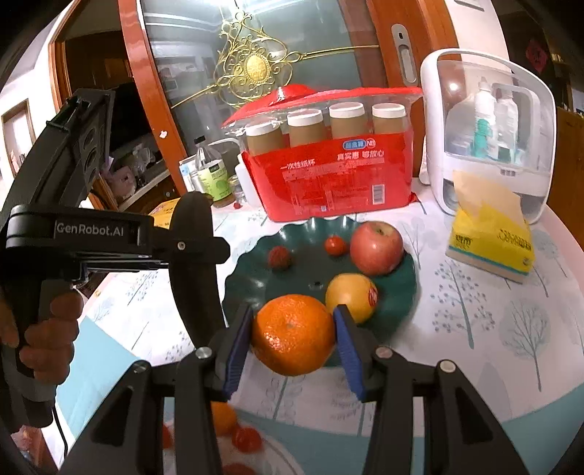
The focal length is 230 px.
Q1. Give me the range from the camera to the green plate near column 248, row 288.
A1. 29.8 cm

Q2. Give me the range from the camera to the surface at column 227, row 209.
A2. 55.2 cm

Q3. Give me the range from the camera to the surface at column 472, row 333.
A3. 17.0 cm

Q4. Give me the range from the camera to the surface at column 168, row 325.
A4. 28.8 cm

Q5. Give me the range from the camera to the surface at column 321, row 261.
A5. 30.9 cm

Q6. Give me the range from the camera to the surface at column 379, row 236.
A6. 23.8 cm

